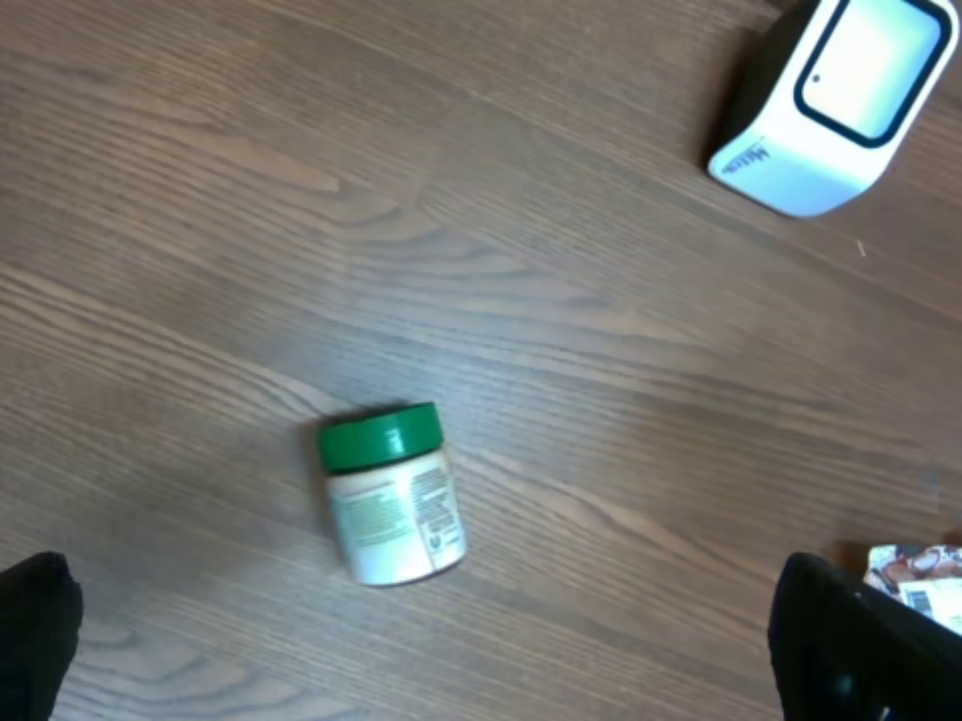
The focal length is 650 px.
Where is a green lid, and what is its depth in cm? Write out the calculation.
Position in the image: (373, 441)
Edge pixels: (319, 453), (440, 425)
Span in pixels = √((440 − 319)² + (453 − 425)²) = 124 px
Physical span ≈ 6.5 cm
Depth = focal length × physical span / span in pixels = 650 × 6.5 / 124 = 34.1 cm
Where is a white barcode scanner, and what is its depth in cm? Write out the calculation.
Position in the image: (844, 69)
Edge pixels: (760, 48), (904, 131)
Span in pixels = √((904 − 760)² + (131 − 48)²) = 166 px
Physical span ≈ 10.1 cm
Depth = focal length × physical span / span in pixels = 650 × 10.1 / 166 = 39.5 cm
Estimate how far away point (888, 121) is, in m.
0.389
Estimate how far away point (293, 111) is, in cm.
39.3
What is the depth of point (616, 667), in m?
0.405
